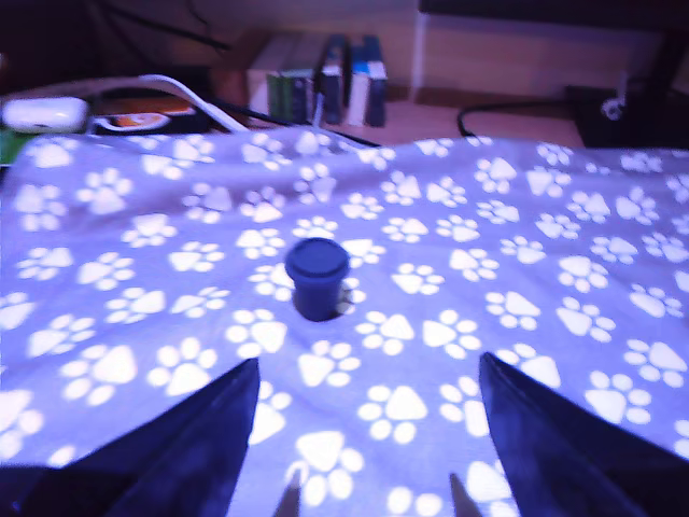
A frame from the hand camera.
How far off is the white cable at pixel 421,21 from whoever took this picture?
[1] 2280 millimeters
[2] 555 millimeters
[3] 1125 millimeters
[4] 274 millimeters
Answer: 2
